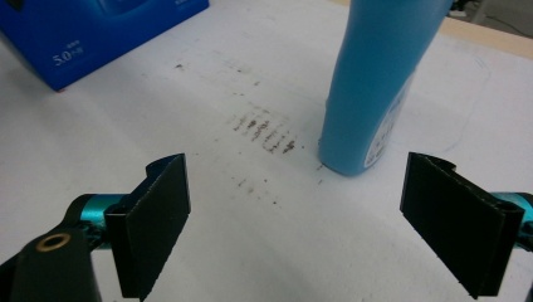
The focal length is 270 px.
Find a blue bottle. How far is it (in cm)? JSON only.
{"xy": [392, 25], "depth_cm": 13.1}
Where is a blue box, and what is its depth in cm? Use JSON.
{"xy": [71, 34], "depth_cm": 29.6}
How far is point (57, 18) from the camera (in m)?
0.281
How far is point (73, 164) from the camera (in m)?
0.249
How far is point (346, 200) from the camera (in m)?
0.214
